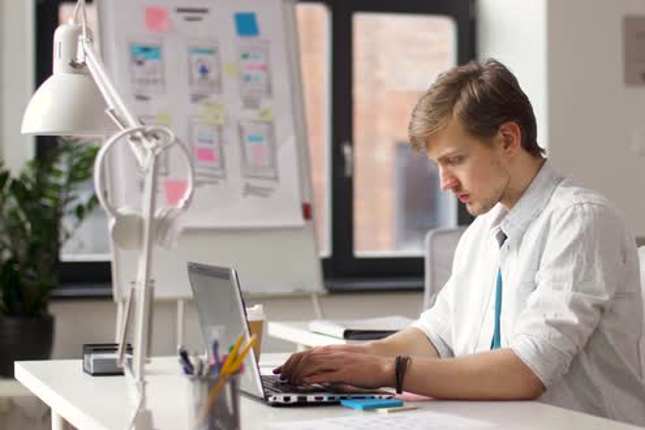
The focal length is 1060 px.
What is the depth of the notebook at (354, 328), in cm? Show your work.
Edges: (308, 328), (412, 322)
Real size ≈ 27.1 cm
Size in the image = √((412 - 308)² + (328 - 322)²) = 104 px
Depth = focal length · real size / size in the image = 1060 · 27.1 / 104 = 276.2 cm
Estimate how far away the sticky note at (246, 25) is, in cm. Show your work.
Edges: (234, 24), (258, 24)
Real size ≈ 9.2 cm
Size in the image = 258 - 234 = 24 px
Depth = focal length · real size / size in the image = 1060 · 9.2 / 24 = 406.3 cm
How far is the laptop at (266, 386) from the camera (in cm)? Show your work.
Edges: (190, 261), (361, 397)
Real size ≈ 34.4 cm
Size in the image = √((361 - 190)² + (397 - 261)²) = 218 px
Depth = focal length · real size / size in the image = 1060 · 34.4 / 218 = 167.3 cm
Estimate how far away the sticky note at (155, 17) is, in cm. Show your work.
Edges: (156, 6), (156, 31)
Real size ≈ 9.4 cm
Size in the image = 31 - 6 = 25 px
Depth = focal length · real size / size in the image = 1060 · 9.4 / 25 = 398.6 cm
